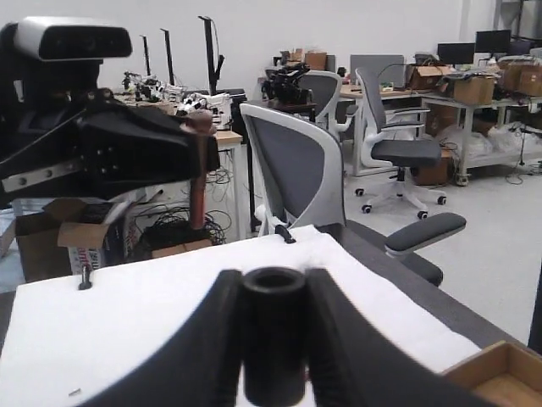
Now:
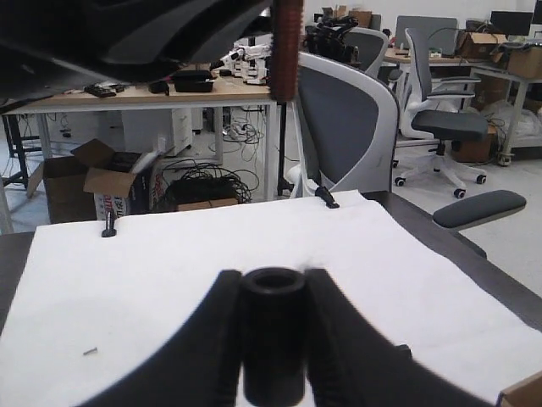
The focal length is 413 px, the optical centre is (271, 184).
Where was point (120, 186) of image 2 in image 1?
[94, 237]
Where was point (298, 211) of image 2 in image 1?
[261, 249]
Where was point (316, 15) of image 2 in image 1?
[275, 58]
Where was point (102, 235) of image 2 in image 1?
[79, 288]
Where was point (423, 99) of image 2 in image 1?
[378, 131]
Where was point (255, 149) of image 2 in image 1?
[225, 189]
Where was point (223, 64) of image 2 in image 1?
[186, 113]
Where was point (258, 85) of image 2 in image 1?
[222, 130]
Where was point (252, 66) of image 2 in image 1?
[215, 113]
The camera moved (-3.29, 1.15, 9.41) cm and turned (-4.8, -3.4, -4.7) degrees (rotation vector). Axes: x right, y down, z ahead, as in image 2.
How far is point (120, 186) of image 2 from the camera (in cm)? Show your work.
In image 1: (94, 237)
Lens distortion: small
Without the rotation = (94, 237) rotated by (4.8, 3.4, 4.7) degrees = (121, 188)
Shift in y = 188 - 186 = 2 px, too small to triangulate
Depth by eye ~ 200.5 cm
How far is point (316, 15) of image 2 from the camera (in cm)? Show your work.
In image 1: (275, 58)
Lens distortion: small
Without the rotation = (275, 58) rotated by (4.8, 3.4, 4.7) degrees = (312, 20)
Shift in y = 20 - 15 = 5 px, too small to triangulate
Depth by eye ~ 518.8 cm
